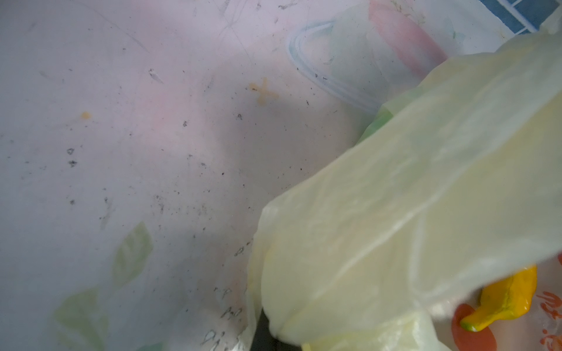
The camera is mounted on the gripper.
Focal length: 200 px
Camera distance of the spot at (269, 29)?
16.8 cm

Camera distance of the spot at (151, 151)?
12.1 cm

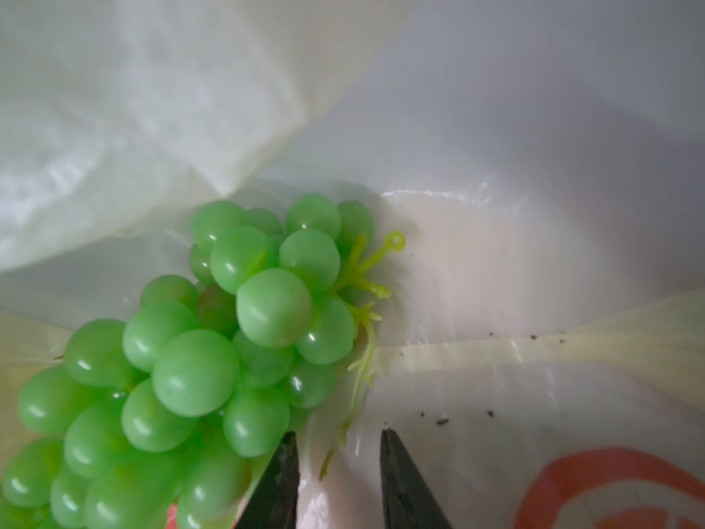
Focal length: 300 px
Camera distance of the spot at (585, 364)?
10.3 cm

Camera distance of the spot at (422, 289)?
11.7 cm

